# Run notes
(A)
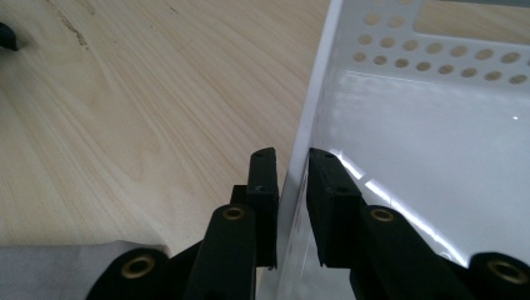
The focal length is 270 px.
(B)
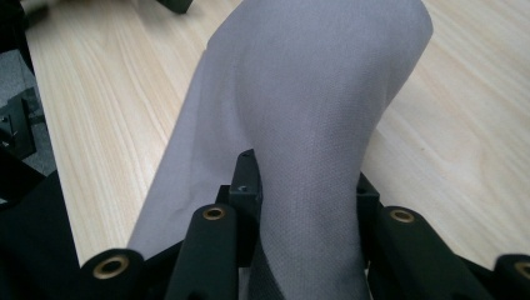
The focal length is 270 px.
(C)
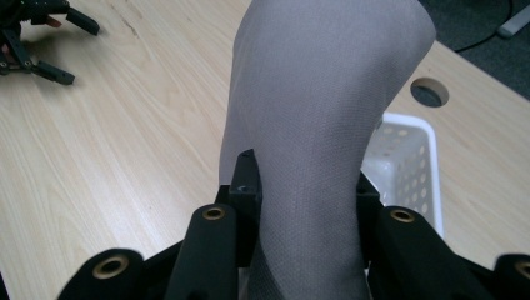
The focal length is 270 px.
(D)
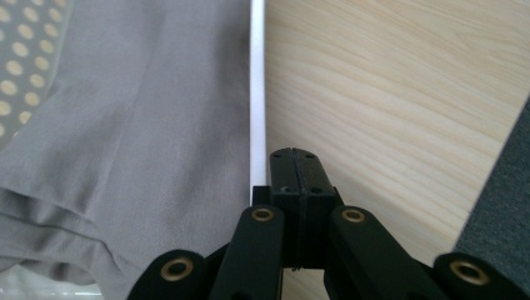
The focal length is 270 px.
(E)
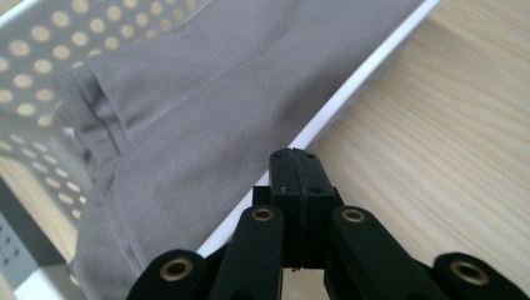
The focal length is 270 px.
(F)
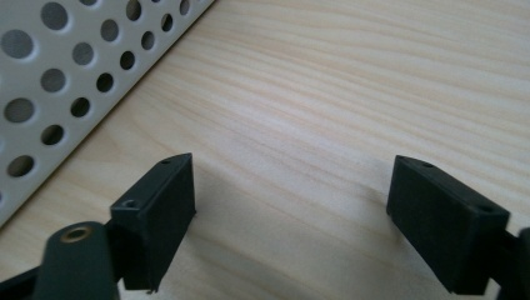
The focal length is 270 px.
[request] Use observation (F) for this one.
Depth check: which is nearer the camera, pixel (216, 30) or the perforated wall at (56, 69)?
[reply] The perforated wall at (56, 69) is nearer.
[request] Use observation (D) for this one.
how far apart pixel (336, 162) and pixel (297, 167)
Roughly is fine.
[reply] That's roughly 88 millimetres.
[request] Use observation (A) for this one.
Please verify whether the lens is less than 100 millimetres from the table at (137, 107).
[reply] no
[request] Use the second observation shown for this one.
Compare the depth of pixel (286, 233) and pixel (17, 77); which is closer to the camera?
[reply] Pixel (286, 233) sits closer.
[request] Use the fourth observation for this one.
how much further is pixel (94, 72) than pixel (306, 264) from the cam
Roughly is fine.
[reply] About 116 millimetres further away.
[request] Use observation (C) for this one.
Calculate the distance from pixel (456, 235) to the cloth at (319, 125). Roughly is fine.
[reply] Straight line: 289 millimetres.
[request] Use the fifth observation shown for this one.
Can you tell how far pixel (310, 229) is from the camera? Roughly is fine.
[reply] The camera is 75 millimetres from pixel (310, 229).
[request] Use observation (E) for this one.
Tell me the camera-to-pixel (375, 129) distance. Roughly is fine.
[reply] It's roughly 191 millimetres from the lens.
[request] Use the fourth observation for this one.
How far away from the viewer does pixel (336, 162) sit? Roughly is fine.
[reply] Looks like 175 millimetres.
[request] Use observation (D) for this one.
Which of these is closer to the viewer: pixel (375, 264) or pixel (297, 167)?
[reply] Pixel (375, 264) is nearer.
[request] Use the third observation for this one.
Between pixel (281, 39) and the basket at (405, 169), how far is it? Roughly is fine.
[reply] Approximately 252 millimetres.
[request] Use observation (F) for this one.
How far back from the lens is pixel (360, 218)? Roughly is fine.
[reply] 103 millimetres from the camera.
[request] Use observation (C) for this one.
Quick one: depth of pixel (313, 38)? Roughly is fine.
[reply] I'd say 86 millimetres.
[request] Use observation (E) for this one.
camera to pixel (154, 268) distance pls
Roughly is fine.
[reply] That's 56 millimetres.
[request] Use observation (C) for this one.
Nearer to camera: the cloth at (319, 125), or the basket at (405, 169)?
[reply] The cloth is nearer the lens.
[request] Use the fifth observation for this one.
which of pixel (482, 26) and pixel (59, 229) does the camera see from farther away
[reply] The more distant is pixel (482, 26).
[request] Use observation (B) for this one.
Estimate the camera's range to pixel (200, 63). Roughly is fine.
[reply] It's 218 millimetres away.
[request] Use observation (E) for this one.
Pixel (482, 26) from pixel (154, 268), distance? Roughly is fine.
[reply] My estimate is 284 millimetres.
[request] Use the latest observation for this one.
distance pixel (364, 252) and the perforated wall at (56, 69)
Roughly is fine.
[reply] Roughly 131 millimetres in a straight line.
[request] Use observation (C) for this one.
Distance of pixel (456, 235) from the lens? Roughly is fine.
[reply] Roughly 279 millimetres from the viewpoint.
